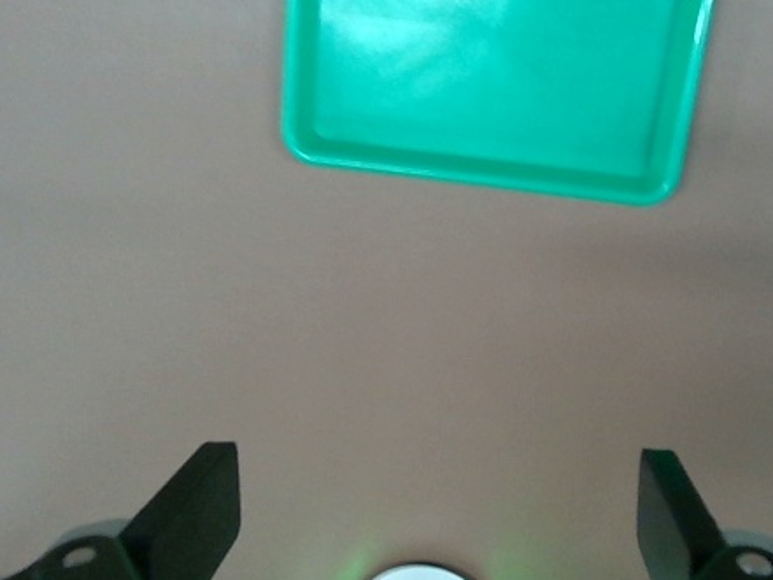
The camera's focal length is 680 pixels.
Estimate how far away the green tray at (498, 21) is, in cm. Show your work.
Physical size ≈ 33.5 cm
Opposite edges: (288, 1), (703, 46)
Apparent size = √((703 − 288)² + (46 − 1)²) = 417 px
Depth = focal length × physical size / apparent size = 680 × 33.5 / 417 = 54.6 cm
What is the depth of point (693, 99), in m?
0.55
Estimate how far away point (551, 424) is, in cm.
66.7
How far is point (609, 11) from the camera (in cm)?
55.8
